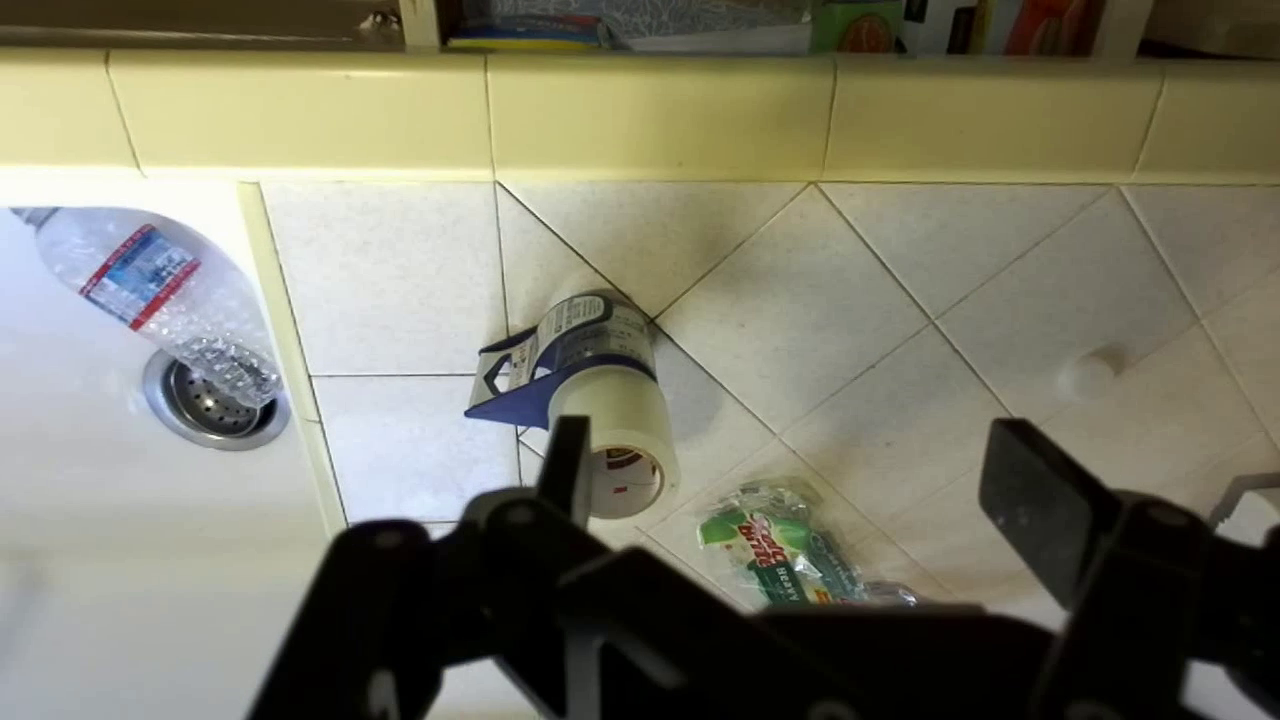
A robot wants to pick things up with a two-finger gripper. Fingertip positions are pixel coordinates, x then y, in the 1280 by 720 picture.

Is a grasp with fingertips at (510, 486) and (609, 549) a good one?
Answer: No

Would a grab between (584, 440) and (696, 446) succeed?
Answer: Yes

